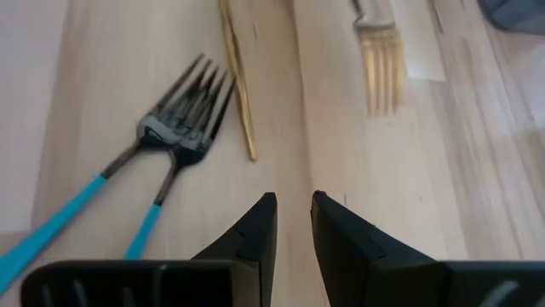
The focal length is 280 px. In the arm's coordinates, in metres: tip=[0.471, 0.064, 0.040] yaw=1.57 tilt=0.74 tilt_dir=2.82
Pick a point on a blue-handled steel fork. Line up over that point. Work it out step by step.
Blue-handled steel fork: pixel (176, 129)
Spot straight below the gripper: (266, 216)
Offset right in the image ≈ -0.052 m
Offset up in the image ≈ 0.043 m
Image right, in the arm's axes = (cos(yaw), sin(yaw)) = (cos(1.57), sin(1.57)) = (0.001, 1.000)
Image up, in the arm's axes = (-sin(yaw), cos(yaw)) = (-1.000, 0.001)
Move = offset right * image right + offset up * image up = -0.052 * (0.001, 1.000) + 0.043 * (-1.000, 0.001) = (-0.043, -0.052) m
Goal = tip + move = (0.471, 0.064) + (-0.043, -0.052) = (0.428, 0.012) m
Length of the move = sqrt((-0.043)^2 + (-0.052)^2) = 0.067 m
Already lined up (within 0.02 m)? 0.067 >= 0.02, so no
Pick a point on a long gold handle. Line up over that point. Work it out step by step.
Long gold handle: pixel (232, 43)
Spot straight below the gripper: (266, 216)
Offset right in the image ≈ -0.026 m
Offset up in the image ≈ 0.108 m
Image right, in the arm's axes = (cos(yaw), sin(yaw)) = (cos(1.57), sin(1.57)) = (0.001, 1.000)
Image up, in the arm's axes = (-sin(yaw), cos(yaw)) = (-1.000, 0.001)
Move = offset right * image right + offset up * image up = -0.026 * (0.001, 1.000) + 0.108 * (-1.000, 0.001) = (-0.108, -0.026) m
Goal = tip + move = (0.471, 0.064) + (-0.108, -0.026) = (0.363, 0.038) m
Length of the move = sqrt((-0.108)^2 + (-0.026)^2) = 0.111 m
Already lined up (within 0.02 m)? 0.111 >= 0.02, so no
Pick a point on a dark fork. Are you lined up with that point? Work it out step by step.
Dark fork: pixel (193, 124)
Spot straight below the gripper: (266, 216)
Offset right in the image ≈ -0.044 m
Offset up in the image ≈ 0.047 m
Image right, in the arm's axes = (cos(yaw), sin(yaw)) = (cos(1.57), sin(1.57)) = (0.001, 1.000)
Image up, in the arm's axes = (-sin(yaw), cos(yaw)) = (-1.000, 0.001)
Move = offset right * image right + offset up * image up = -0.044 * (0.001, 1.000) + 0.047 * (-1.000, 0.001) = (-0.047, -0.044) m
Goal = tip + move = (0.471, 0.064) + (-0.047, -0.044) = (0.424, 0.020) m
Length of the move = sqrt((-0.047)^2 + (-0.044)^2) = 0.064 m
Lined up (within 0.02 m)? 0.064 >= 0.02, so no
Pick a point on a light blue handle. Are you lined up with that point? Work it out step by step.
Light blue handle: pixel (21, 254)
Spot straight below the gripper: (266, 216)
Offset right in the image ≈ -0.107 m
Offset up in the image ≈ -0.020 m
Image right, in the arm's axes = (cos(yaw), sin(yaw)) = (cos(1.57), sin(1.57)) = (0.001, 1.000)
Image up, in the arm's axes = (-sin(yaw), cos(yaw)) = (-1.000, 0.001)
Move = offset right * image right + offset up * image up = -0.107 * (0.001, 1.000) + (-0.020) * (-1.000, 0.001) = (0.020, -0.107) m
Goal = tip + move = (0.471, 0.064) + (0.020, -0.107) = (0.491, -0.043) m
Length of the move = sqrt(0.020^2 + (-0.107)^2) = 0.109 m
Lined up (within 0.02 m)? 0.109 >= 0.02, so no
